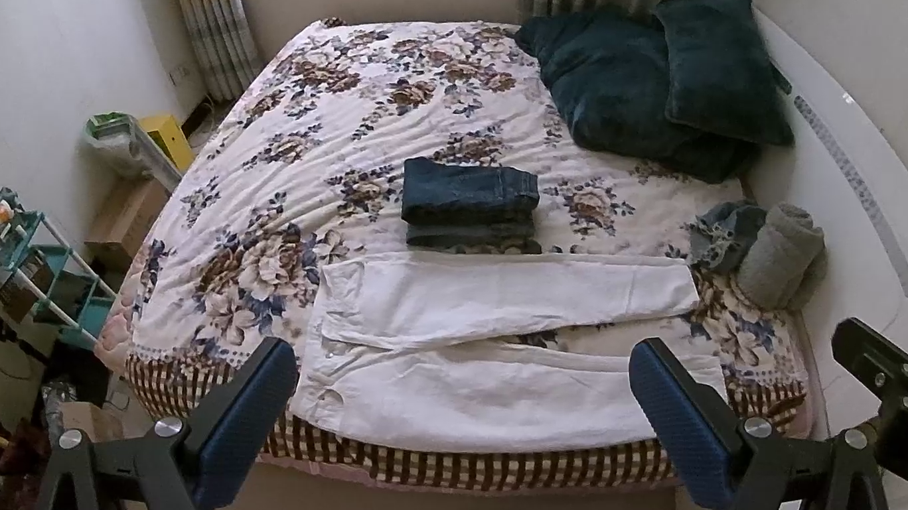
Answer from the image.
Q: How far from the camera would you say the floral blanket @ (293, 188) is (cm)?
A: 102.1 cm
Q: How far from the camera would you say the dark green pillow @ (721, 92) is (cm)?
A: 90.5 cm
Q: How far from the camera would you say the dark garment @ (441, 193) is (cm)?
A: 88.8 cm
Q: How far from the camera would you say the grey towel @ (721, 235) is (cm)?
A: 85.8 cm
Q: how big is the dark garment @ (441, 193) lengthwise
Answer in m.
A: 0.300 m
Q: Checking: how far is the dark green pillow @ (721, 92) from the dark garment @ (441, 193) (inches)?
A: 31.8 in
